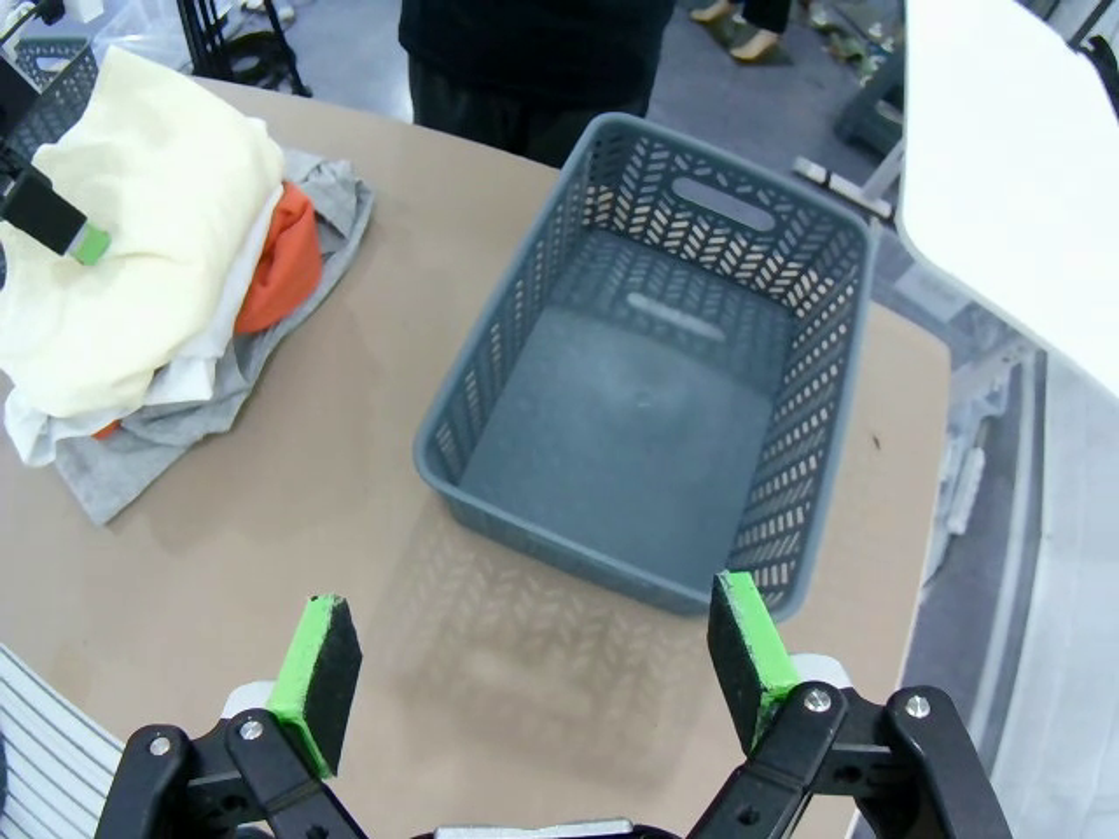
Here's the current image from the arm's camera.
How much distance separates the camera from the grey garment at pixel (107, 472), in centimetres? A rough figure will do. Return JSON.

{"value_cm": 40}

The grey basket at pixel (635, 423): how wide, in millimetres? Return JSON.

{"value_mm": 221}

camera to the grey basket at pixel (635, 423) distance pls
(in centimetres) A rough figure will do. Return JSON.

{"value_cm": 47}

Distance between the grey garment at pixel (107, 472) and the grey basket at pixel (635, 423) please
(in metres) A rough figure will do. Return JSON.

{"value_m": 0.41}

